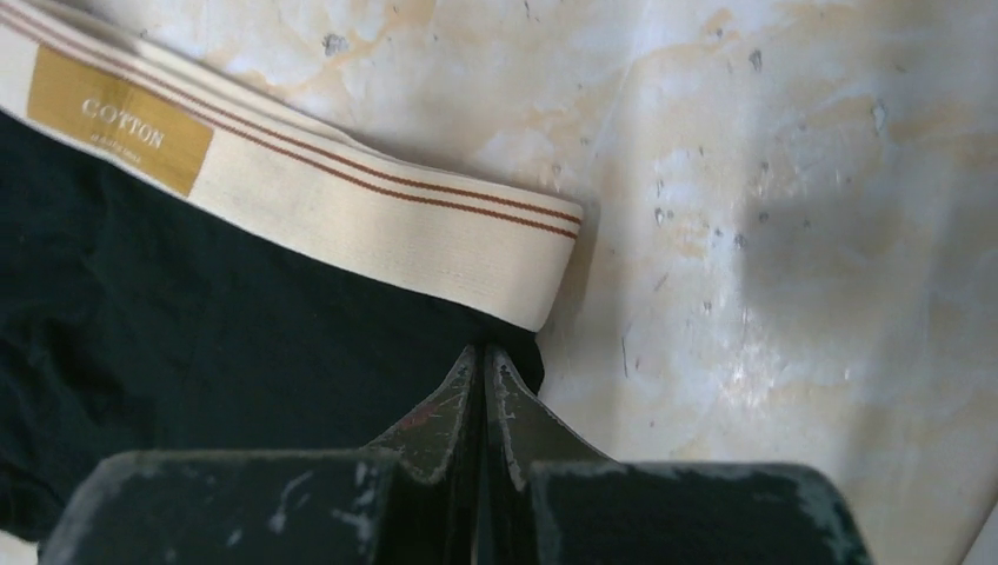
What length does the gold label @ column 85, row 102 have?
around 5.7 cm
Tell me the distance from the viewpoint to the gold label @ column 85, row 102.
around 15.7 cm
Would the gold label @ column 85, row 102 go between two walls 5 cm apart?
yes
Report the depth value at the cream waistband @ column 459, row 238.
around 14.1 cm
